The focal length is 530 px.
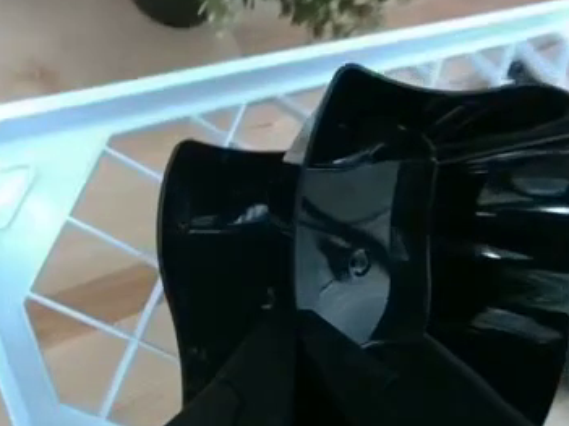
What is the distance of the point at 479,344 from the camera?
0.141m

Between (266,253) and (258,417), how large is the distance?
6.7 centimetres

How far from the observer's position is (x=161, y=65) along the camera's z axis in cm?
33.0

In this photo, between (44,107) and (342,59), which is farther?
(342,59)

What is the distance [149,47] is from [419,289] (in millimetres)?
255

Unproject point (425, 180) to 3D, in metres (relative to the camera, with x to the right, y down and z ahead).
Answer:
(0.037, -0.008, 0.144)

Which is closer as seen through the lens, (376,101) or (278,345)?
(278,345)

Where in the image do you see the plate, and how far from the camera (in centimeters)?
[453, 225], 14.7 centimeters

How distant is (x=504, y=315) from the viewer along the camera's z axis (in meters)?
0.142

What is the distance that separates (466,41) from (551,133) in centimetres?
11.3

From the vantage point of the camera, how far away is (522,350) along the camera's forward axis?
13.9 cm

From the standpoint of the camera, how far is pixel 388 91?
0.136 m

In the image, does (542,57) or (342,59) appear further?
(542,57)

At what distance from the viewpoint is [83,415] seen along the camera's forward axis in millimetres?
147

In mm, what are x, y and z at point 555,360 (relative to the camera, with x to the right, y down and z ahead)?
(69, 38, 137)

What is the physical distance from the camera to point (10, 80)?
0.934 ft

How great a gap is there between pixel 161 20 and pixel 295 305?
0.870 ft

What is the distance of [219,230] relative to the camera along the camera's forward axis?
0.129 meters
